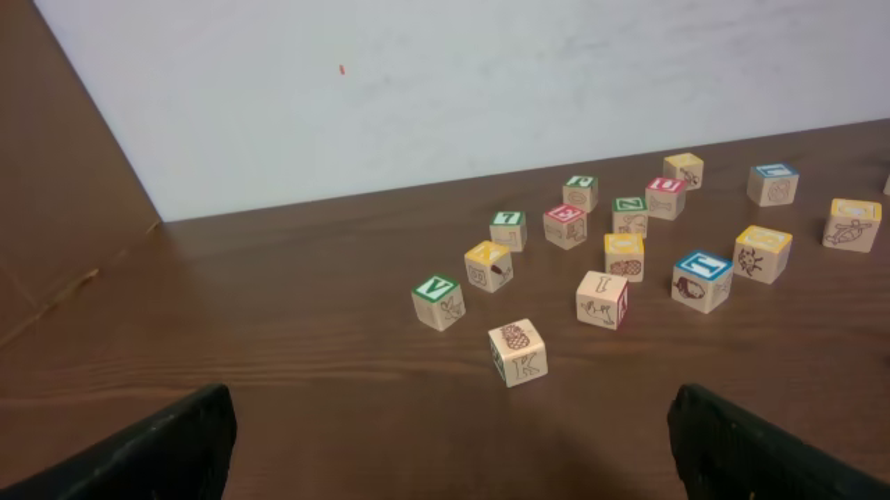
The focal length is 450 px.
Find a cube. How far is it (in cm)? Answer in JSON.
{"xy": [601, 296], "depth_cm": 32.3}
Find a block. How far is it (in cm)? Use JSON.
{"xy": [518, 342], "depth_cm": 29.9}
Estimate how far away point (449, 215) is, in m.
0.542
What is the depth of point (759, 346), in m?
0.297
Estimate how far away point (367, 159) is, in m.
0.628
